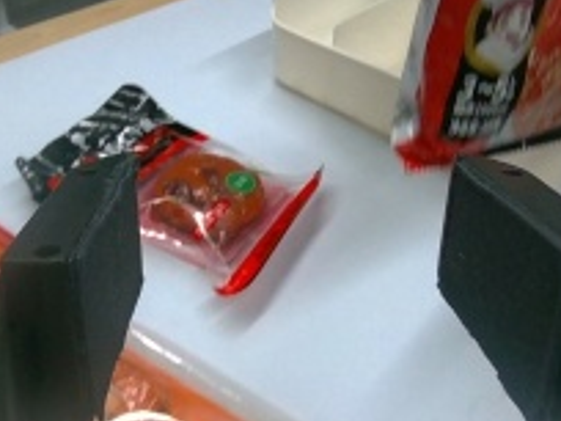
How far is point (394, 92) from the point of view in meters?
0.378

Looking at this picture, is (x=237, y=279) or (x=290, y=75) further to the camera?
(x=290, y=75)

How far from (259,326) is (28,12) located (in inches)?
77.75

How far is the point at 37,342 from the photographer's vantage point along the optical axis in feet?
0.243

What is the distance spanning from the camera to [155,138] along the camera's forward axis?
36.9 centimetres

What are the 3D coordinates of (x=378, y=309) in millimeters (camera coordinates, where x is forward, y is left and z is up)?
(299, -48, -49)

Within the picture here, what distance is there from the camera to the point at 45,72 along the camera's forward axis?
43.1cm

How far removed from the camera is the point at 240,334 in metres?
0.278

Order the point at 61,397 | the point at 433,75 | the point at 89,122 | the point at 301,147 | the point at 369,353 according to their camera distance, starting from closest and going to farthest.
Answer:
the point at 61,397
the point at 433,75
the point at 369,353
the point at 89,122
the point at 301,147

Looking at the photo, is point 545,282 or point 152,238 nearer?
point 545,282

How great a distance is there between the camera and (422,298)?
12.12 inches

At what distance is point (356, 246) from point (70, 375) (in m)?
0.265

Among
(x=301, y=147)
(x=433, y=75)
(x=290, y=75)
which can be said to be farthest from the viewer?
(x=290, y=75)

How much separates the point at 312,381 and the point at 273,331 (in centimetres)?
3.1

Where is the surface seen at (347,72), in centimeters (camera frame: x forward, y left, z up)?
(39.3, -4.3, 8.9)

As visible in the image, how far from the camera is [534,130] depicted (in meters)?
0.262

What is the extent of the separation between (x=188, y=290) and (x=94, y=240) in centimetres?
21.9

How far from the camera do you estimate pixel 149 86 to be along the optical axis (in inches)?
17.01

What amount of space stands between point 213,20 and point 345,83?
18.2 centimetres

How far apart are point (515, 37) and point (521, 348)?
0.170 meters

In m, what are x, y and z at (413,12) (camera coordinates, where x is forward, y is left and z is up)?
(0.464, -0.101, 0.151)

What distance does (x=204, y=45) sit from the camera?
490 mm

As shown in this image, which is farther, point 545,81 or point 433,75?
point 545,81
